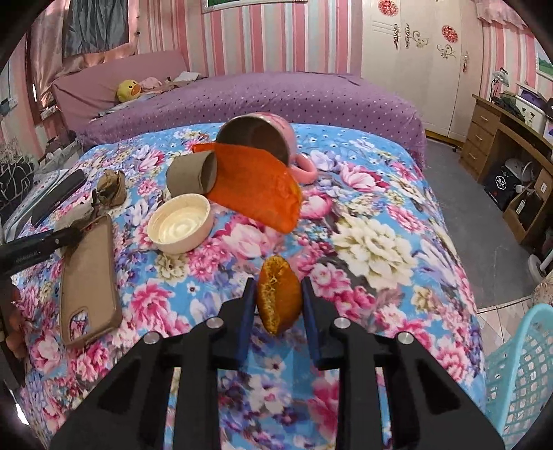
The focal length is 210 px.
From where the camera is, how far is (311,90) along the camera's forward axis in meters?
0.769

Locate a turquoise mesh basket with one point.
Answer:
(522, 374)

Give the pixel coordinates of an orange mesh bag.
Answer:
(263,187)

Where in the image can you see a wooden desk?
[501, 138]

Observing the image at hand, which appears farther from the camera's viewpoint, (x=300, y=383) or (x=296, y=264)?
(x=296, y=264)

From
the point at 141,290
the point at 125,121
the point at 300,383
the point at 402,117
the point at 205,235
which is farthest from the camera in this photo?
the point at 125,121

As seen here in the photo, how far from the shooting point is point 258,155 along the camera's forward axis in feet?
0.539

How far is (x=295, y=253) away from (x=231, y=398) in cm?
10.9

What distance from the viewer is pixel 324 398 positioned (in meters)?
0.083

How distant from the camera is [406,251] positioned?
0.143 meters

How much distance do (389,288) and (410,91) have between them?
2.428m

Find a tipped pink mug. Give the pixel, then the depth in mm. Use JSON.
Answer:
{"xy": [263, 135], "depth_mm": 181}

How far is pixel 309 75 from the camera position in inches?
52.25

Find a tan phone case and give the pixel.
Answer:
(88, 280)

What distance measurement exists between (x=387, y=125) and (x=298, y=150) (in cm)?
71.1

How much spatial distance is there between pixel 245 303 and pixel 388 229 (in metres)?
0.130

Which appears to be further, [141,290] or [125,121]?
[125,121]

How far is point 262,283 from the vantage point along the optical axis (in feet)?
0.361

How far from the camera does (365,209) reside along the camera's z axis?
17.8cm

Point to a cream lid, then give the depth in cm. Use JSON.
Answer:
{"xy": [180, 226], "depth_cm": 17.2}

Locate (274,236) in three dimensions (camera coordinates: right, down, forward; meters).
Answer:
(-0.002, 0.007, 0.168)

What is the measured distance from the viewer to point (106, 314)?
0.114 m

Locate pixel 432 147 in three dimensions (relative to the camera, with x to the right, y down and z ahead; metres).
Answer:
(1.574, -0.809, 1.628)
